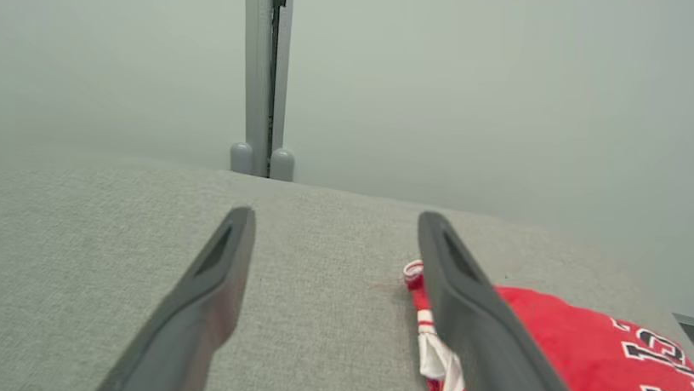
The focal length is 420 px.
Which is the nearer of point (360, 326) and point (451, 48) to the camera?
point (360, 326)

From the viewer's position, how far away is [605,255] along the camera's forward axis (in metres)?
0.41

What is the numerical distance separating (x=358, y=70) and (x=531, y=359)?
22.79 inches

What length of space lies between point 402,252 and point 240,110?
0.43 meters

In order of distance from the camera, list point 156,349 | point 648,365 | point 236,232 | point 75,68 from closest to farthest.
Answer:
point 156,349, point 236,232, point 648,365, point 75,68

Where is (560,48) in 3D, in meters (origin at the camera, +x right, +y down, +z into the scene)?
(0.283, -0.197, 0.555)

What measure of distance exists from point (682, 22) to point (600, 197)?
26.6 centimetres

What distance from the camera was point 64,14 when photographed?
2.010 feet

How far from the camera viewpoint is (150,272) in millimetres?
282

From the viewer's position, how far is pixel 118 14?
603 mm

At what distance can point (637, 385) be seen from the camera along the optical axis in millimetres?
237

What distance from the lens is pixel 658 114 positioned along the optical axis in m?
0.58

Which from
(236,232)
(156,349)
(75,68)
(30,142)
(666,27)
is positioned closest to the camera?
(156,349)

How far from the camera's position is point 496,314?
7.6 centimetres

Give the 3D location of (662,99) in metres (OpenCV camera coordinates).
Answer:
(0.435, -0.133, 0.570)

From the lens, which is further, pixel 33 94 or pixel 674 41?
pixel 33 94

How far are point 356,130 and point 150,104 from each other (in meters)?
0.34

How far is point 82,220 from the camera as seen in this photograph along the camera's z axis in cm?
31.7

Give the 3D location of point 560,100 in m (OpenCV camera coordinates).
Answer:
(0.302, -0.135, 0.590)

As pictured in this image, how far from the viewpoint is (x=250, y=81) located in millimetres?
638

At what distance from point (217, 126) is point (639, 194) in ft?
2.25

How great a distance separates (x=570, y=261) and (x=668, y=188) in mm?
396

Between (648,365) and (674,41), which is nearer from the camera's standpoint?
(648,365)
